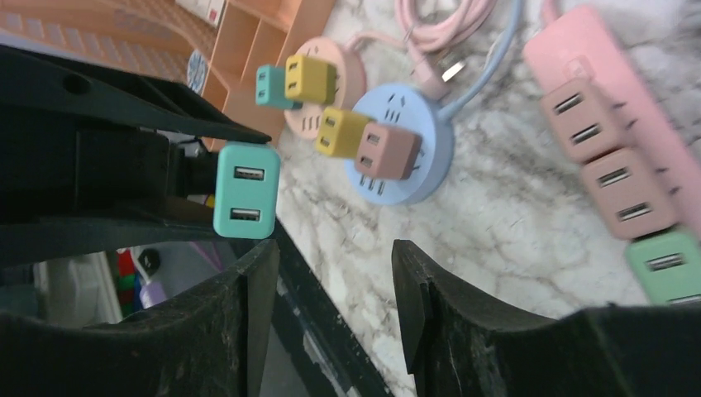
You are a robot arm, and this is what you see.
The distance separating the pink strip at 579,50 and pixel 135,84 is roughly 25.3 cm.
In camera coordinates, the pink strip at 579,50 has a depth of 21.4 cm.
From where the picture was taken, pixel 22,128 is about 15.3 cm away.
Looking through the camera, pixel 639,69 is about 21.5 cm away.
